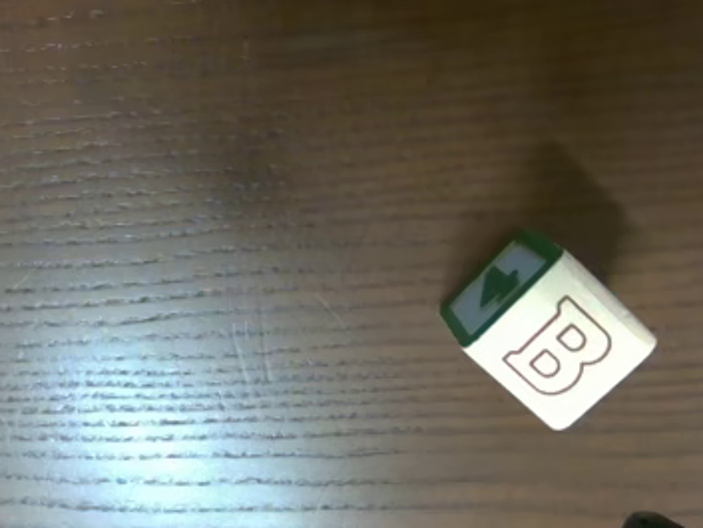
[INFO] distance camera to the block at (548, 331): 13.6 cm
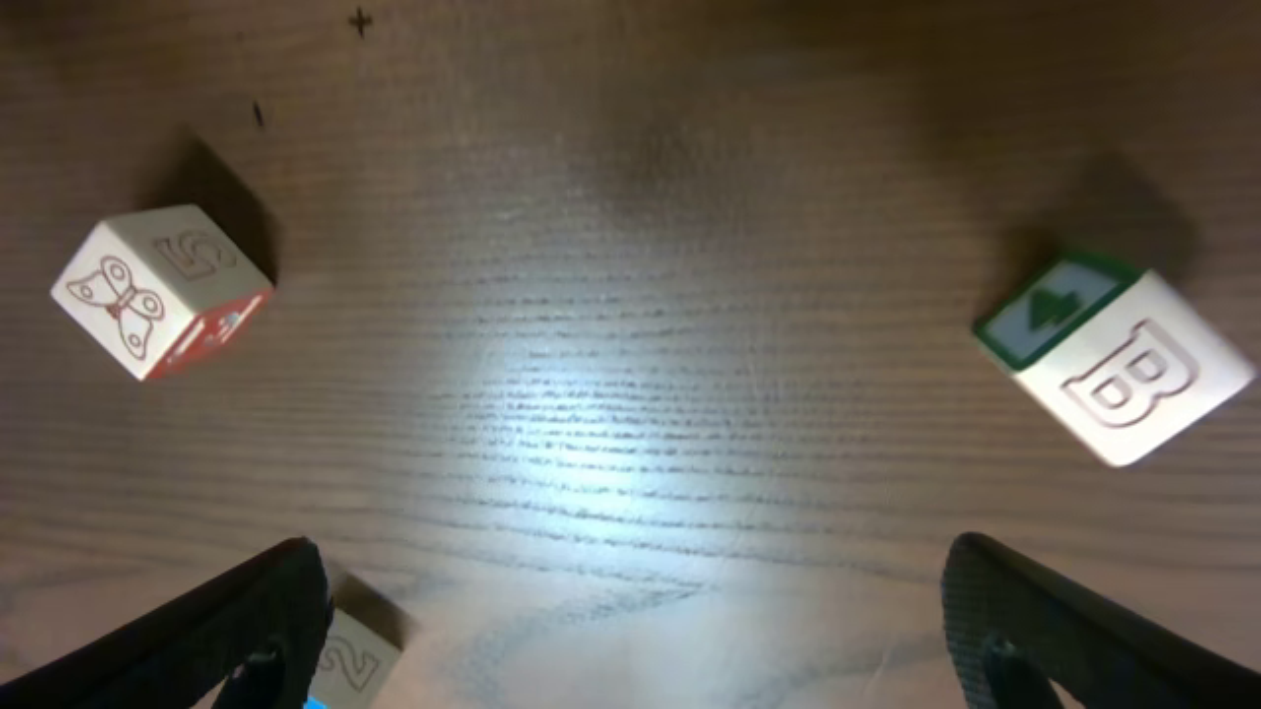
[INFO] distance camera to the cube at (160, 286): 15.2 cm
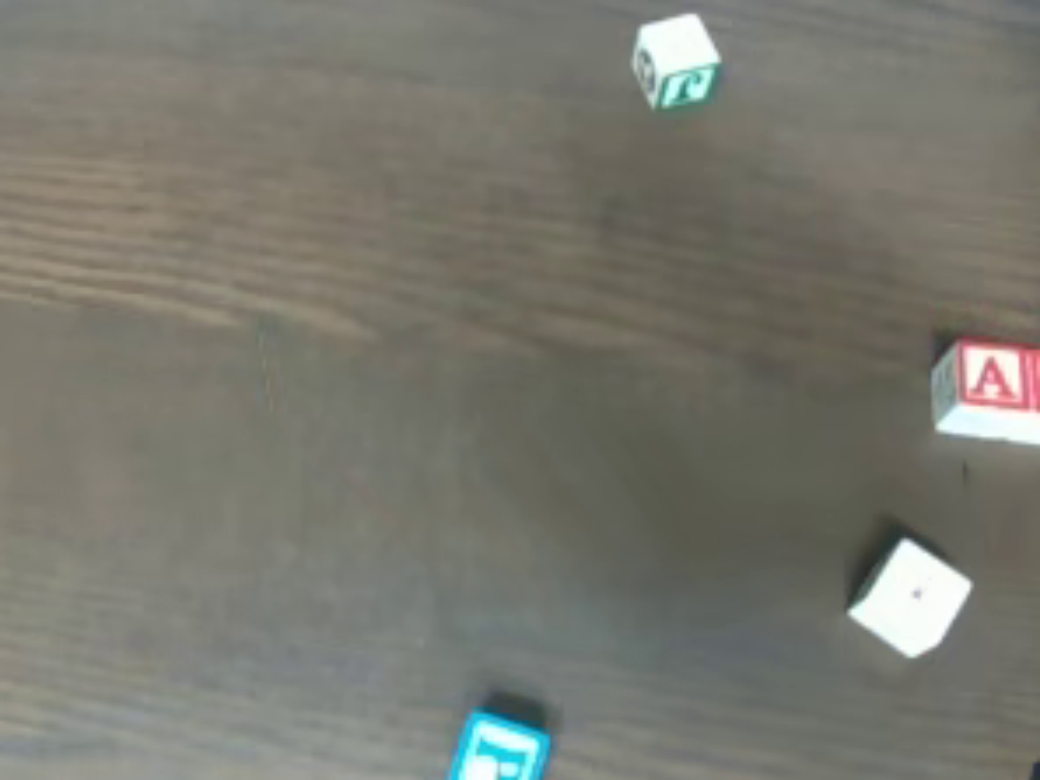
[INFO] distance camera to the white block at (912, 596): 43.1 cm
